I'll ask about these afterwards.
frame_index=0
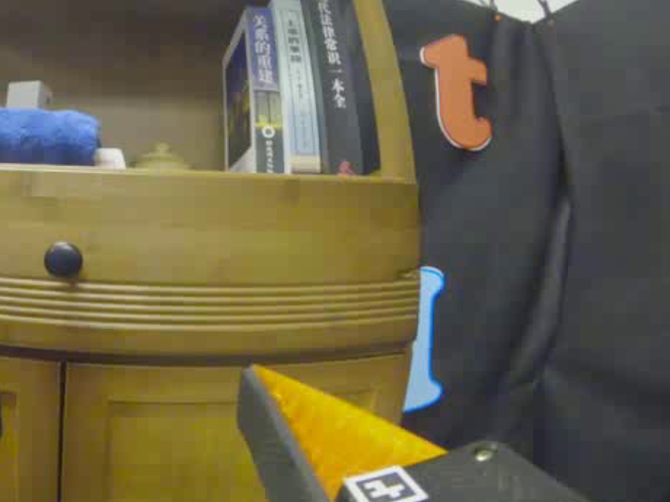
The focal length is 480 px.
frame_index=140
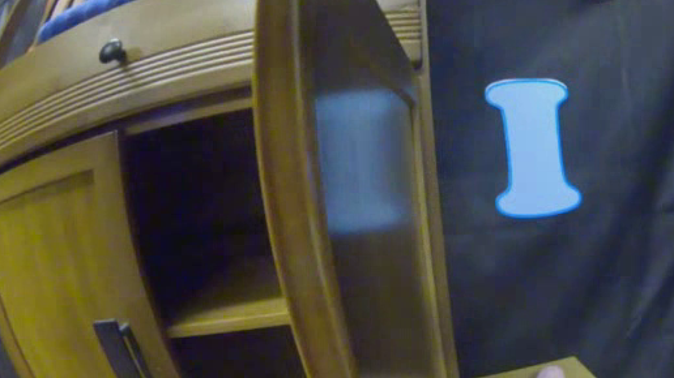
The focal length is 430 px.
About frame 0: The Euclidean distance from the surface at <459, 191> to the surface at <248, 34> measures 28.7in.
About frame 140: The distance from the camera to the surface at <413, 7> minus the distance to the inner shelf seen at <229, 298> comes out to -4.1in.
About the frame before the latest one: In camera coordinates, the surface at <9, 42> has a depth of 21.6in.
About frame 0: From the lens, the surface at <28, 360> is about 9.7in away.
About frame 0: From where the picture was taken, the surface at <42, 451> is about 9.8in away.
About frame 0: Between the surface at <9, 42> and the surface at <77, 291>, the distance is 24.3in.
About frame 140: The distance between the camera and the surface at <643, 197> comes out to 29.2in.
